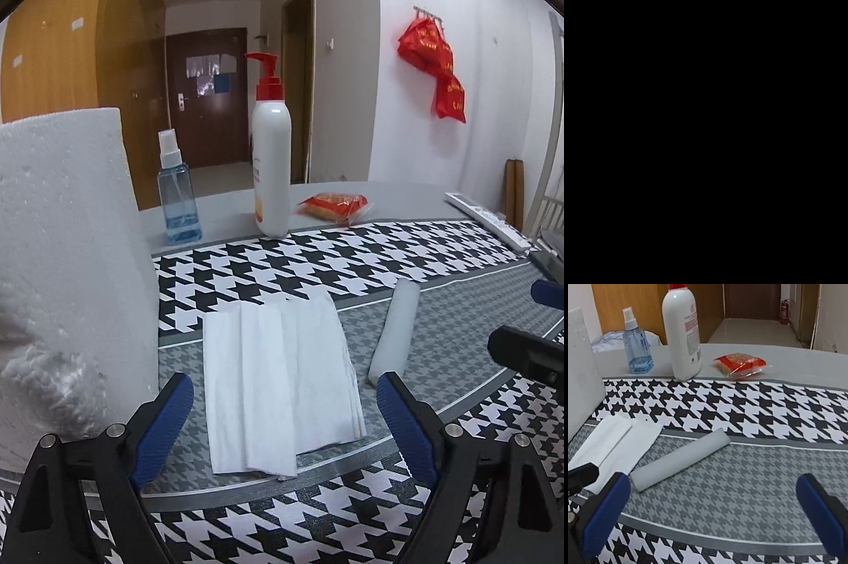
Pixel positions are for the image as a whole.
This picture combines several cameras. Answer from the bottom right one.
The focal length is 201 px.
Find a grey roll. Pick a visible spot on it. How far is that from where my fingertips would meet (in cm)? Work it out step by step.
Where the fingertips would meet: at (714, 471), depth ≈ 12.9 cm
Grey roll: at (680, 460), depth ≈ 18.9 cm
Forward = object depth − fingertip depth = 18.9 − 12.9 = 6.0 cm
Right of the fingertips ≈ -3.2 cm
Down from the fingertips ≈ 0.6 cm
Distance = √(forward² + right² + down²) = √(6.0² + (-3.2)² + 0.6²) = 6.8 cm
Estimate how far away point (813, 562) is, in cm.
11.0
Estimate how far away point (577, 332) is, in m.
0.210
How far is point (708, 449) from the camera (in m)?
0.200
